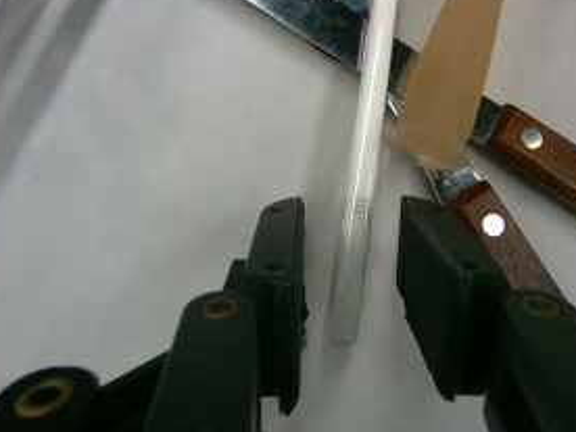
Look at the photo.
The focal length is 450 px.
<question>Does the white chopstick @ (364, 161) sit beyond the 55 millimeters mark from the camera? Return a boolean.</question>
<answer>true</answer>
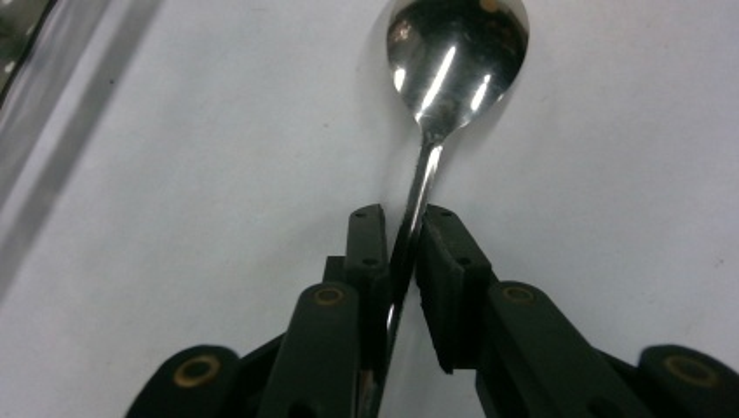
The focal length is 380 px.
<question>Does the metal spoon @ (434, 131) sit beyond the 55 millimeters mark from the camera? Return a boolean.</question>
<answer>true</answer>
